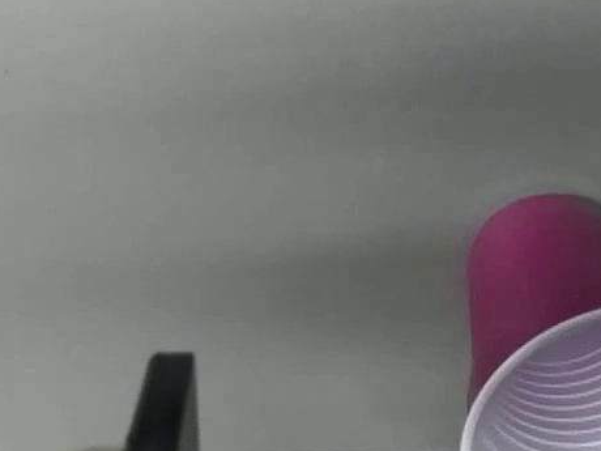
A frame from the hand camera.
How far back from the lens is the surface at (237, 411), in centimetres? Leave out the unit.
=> 40.1
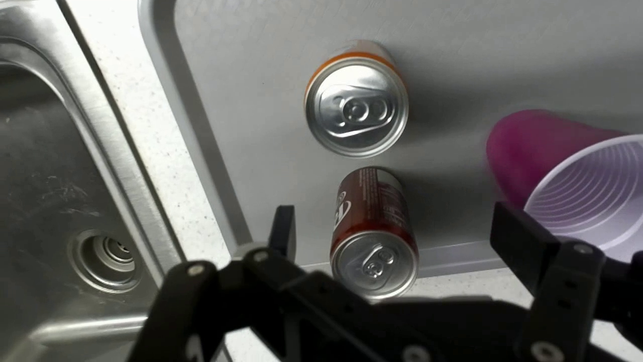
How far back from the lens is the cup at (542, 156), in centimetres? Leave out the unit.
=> 19.8
